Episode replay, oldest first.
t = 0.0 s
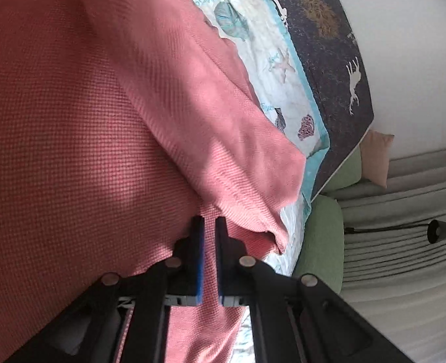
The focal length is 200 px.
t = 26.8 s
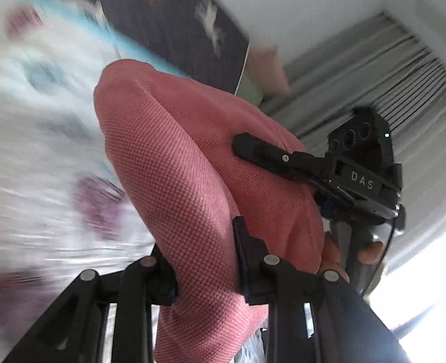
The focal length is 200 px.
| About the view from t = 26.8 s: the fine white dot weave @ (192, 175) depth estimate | 9.4 cm |
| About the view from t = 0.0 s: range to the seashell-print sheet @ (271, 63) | 45.3 cm |
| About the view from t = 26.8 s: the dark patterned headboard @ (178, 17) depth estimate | 50.0 cm |
